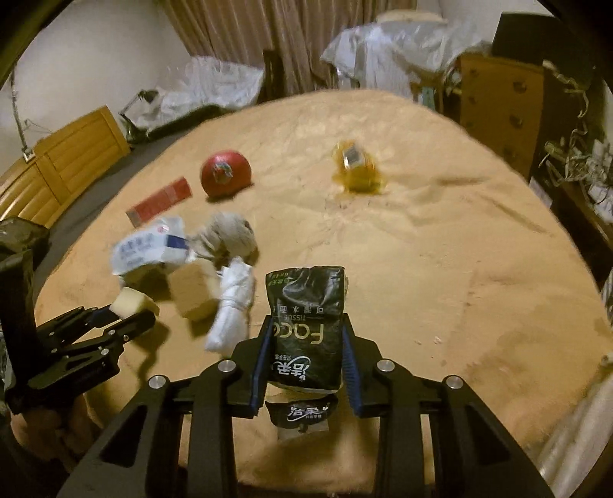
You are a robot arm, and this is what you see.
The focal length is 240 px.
Prompt: From this vantage point, how far off is the black tissue pack @ (307,326)? Use cm. Just the number.
Response: 10.3

Prompt: From this vantage point, how far off is pixel (230,256)? Use cm. Just the number.
Response: 21.4

Prompt: From this vantage point, how far off is pixel (293,282)? Use cm. Just the number.
Response: 11.2

Prompt: From this vantage point, how far off is pixel (188,102)? Use cm. Just the number.
Response: 140.7

Prompt: From this vantage point, how far off is pixel (323,444)? Use cm. Just the number.
Response: 10.9

